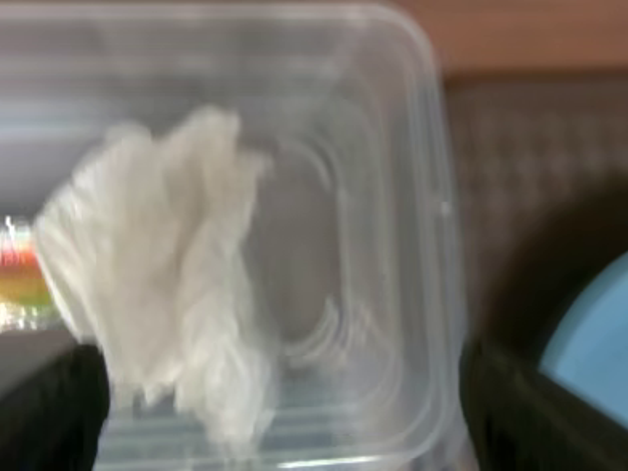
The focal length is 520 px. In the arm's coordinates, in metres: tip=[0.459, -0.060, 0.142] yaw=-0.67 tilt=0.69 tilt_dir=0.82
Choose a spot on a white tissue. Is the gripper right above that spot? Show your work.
White tissue: at (141, 225)
Spot straight below the gripper: (254, 331)
Error right in the image: about -0.046 m
Error up in the image: about 0.042 m
Image right, in the arm's axes = (cos(yaw), sin(yaw)) = (cos(-0.67), sin(-0.67)) = (0.784, -0.621)
Image up, in the arm's axes = (-sin(yaw), cos(yaw)) = (0.621, 0.784)
Move = error right * image right + error up * image up = -0.046 * (0.784, -0.621) + 0.042 * (0.621, 0.784) = (-0.010, 0.061) m
Target = tip + move = (0.459, -0.060) + (-0.010, 0.061) = (0.449, 0.001) m
Length of the move = sqrt((-0.010)^2 + 0.061^2) = 0.062 m
Lined up (within 0.02 m)? 0.062 >= 0.02, so no
